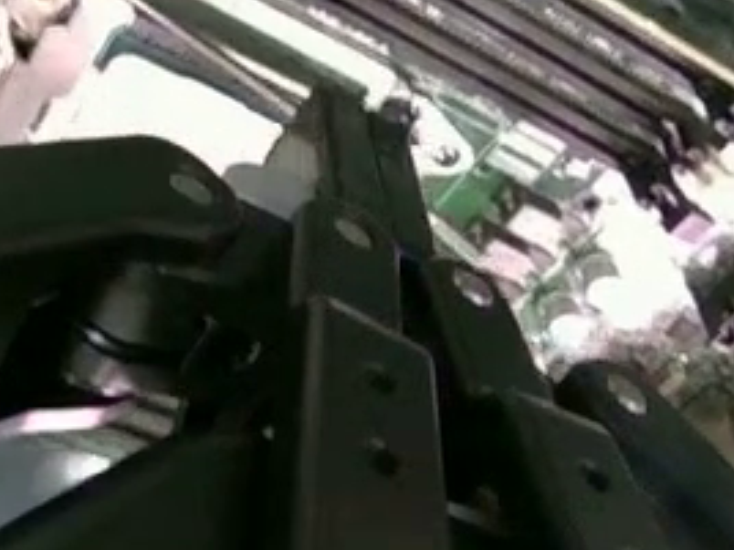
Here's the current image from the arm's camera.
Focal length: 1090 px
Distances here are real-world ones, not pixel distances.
Operator: What distance is there between the point at (x=321, y=524) and the point at (x=165, y=285)?
Robot: 3.9 centimeters
Operator: Which has the larger depth value, the point at (x=99, y=329) or the point at (x=669, y=255)?
Robot: the point at (x=669, y=255)
Operator: Is the point at (x=321, y=524) or is the point at (x=373, y=269) the farther one from the camera?
Robot: the point at (x=373, y=269)
Operator: From this vantage point, how far off is the point at (x=97, y=310)?
Robot: 10.5 centimeters
Operator: Give an estimate of the distance between the point at (x=669, y=255) and the point at (x=97, y=310).
Robot: 15.6 centimeters
Operator: Is the point at (x=165, y=285) farther from the camera than the point at (x=332, y=72)?
Robot: nope
